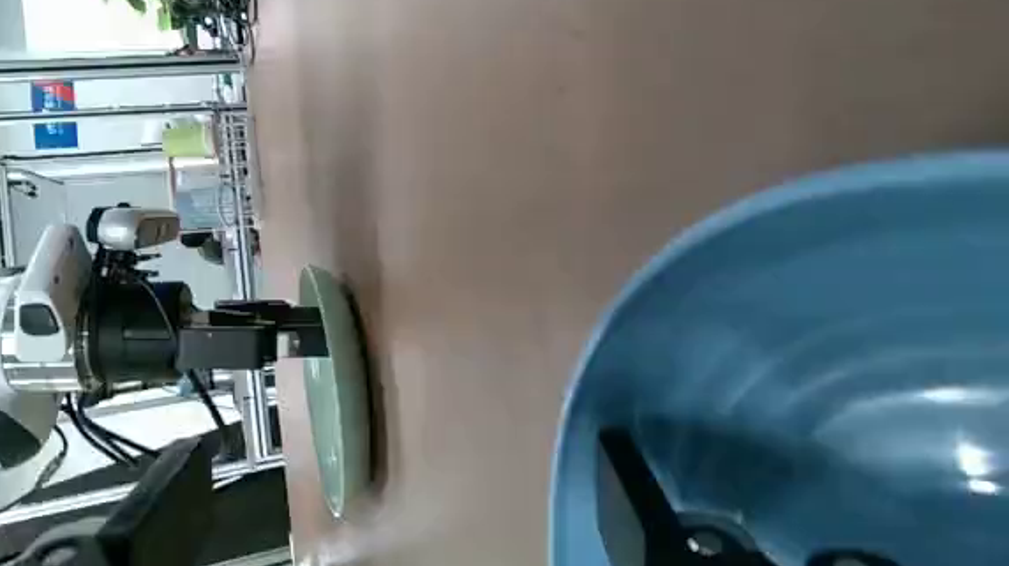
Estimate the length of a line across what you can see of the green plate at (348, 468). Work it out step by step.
Real size ≈ 17.5 cm
Edge pixels: (325, 272), (347, 506)
Apparent size = √((347 - 325)² + (506 - 272)²) = 235 px
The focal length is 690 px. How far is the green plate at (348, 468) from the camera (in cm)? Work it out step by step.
Distance = focal length × real size / apparent size = 690 × 17.5 / 235 = 51.4 cm
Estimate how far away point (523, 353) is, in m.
0.230
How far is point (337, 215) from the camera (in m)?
0.555
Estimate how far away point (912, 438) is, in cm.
10.4
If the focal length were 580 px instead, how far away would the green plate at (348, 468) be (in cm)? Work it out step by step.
Distance = focal length × real size / apparent size = 580 × 17.5 / 235 = 43.2 cm
